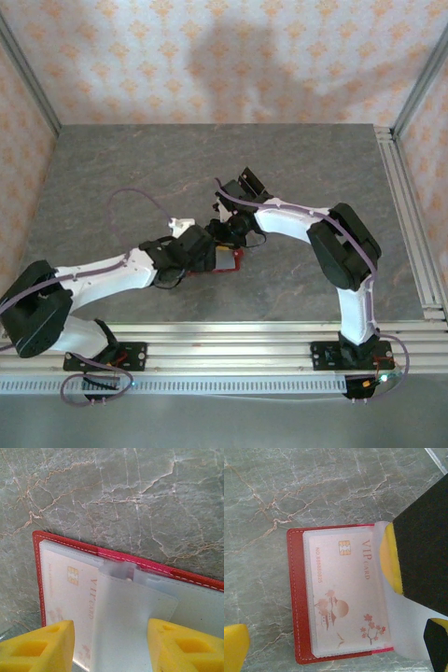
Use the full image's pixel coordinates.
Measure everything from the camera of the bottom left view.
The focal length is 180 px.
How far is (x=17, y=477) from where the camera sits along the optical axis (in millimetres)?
132

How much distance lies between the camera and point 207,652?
6.2 cm

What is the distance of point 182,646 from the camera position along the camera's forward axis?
73mm

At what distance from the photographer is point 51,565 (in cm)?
12.9

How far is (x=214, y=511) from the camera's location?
0.238 feet

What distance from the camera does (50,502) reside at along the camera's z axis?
0.397ft

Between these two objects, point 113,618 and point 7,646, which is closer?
point 7,646

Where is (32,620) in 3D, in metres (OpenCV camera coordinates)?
(-0.082, 0.062, 0.187)

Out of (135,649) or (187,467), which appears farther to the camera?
(135,649)

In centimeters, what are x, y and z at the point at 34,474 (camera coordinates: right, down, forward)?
(-5.2, -5.8, 12.1)

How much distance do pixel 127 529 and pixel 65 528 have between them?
0.047 m

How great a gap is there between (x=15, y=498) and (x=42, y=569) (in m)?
0.059

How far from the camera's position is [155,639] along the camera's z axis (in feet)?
0.259

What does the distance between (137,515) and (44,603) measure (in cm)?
11.1

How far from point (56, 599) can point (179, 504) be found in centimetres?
10.9

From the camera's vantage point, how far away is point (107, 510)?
0.326ft
